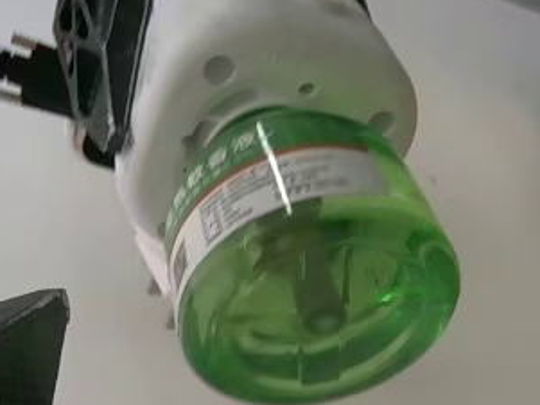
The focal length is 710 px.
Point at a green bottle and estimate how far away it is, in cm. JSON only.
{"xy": [266, 228], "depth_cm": 11.1}
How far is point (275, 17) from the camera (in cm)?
12.7
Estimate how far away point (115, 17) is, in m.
0.152
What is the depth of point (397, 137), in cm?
14.8
